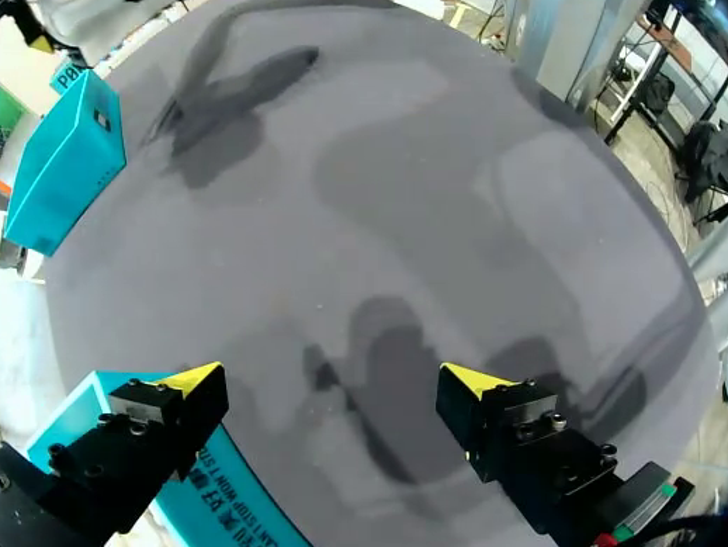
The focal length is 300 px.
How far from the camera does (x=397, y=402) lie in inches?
10.51

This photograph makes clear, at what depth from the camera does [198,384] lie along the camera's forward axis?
8.4 centimetres

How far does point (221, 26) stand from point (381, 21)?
42.8cm

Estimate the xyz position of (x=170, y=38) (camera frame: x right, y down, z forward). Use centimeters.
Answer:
(-55.2, -69.1, 52.5)

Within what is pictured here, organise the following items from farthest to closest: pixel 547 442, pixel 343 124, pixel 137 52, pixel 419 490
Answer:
pixel 137 52
pixel 343 124
pixel 419 490
pixel 547 442

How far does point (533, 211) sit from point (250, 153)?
0.364 m

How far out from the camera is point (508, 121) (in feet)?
1.083

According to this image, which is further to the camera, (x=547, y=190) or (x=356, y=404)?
(x=547, y=190)

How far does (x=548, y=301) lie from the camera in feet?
0.899

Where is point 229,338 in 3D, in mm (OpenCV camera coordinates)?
(-145, 73, 297)

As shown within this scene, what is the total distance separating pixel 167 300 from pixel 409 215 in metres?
0.310

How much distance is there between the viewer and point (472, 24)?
4.755 feet

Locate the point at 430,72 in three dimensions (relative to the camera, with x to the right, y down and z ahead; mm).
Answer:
(108, -296, 363)

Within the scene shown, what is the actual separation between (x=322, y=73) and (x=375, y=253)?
12.11 inches

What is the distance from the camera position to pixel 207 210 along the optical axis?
34.1 cm

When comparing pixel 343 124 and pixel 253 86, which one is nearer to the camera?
pixel 343 124

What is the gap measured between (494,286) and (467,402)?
0.222 m

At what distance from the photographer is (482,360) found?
10.56 inches

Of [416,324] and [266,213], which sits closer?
[416,324]

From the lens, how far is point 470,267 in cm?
29.2

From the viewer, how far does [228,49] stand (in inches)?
17.44

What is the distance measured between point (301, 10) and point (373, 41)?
24.8cm

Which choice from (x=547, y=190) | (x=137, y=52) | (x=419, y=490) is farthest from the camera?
(x=137, y=52)
